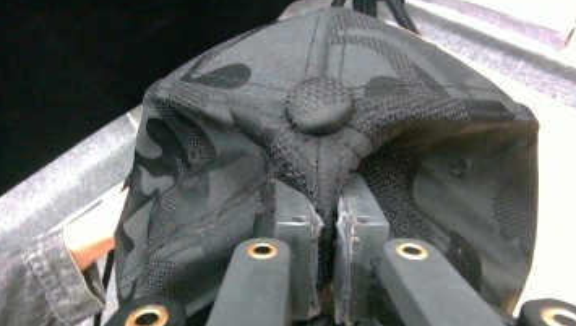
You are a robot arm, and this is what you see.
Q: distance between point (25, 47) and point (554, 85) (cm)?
Straight line: 186.9 cm.

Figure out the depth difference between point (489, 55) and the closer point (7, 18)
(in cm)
Point (489, 55) is farther by 30.7 cm.

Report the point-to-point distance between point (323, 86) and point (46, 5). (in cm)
143.4 cm or so.

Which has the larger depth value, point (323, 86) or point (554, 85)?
point (554, 85)

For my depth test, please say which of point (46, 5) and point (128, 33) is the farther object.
Point (128, 33) lies farther out.

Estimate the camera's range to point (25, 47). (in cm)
Maybe 119.8 cm.

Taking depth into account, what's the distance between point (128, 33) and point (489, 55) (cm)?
It comes to 143.6 cm.

